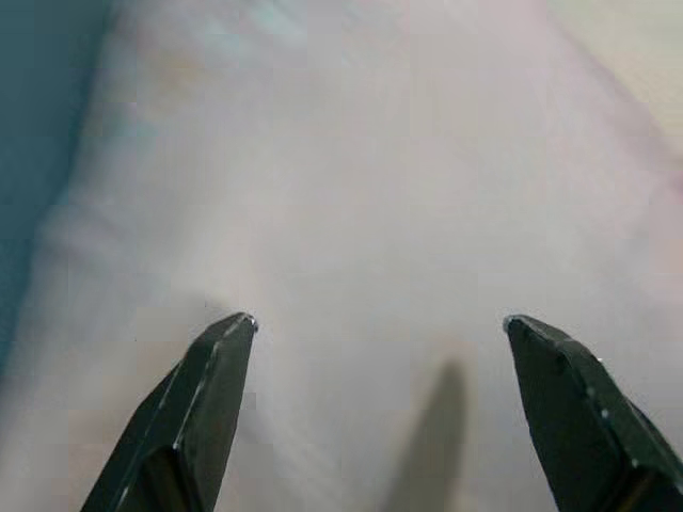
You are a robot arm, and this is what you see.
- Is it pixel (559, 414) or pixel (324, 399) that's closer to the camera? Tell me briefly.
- Pixel (559, 414) is in front.
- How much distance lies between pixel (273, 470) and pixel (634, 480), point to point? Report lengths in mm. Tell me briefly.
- Around 85 millimetres.
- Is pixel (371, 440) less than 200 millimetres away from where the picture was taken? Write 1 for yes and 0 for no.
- 1
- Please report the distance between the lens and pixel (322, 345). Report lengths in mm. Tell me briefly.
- That's 134 millimetres.
